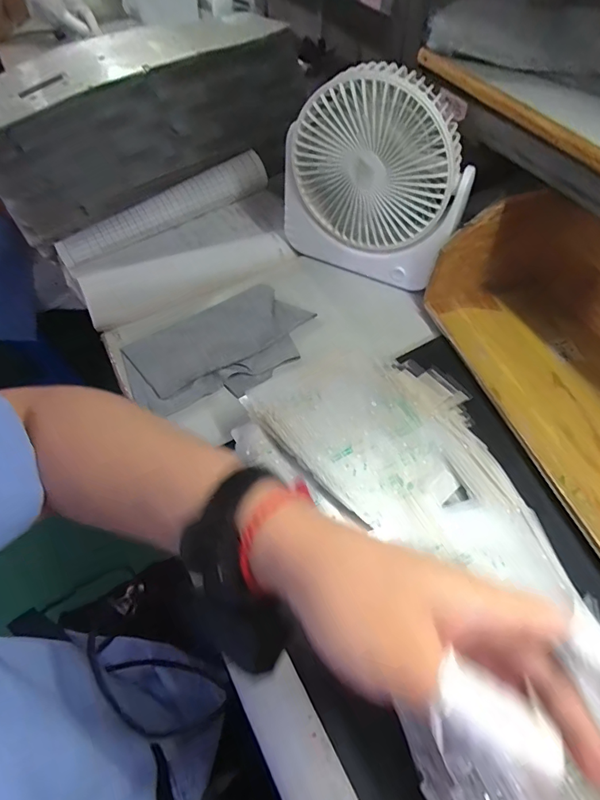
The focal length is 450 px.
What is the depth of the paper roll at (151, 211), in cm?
58.9
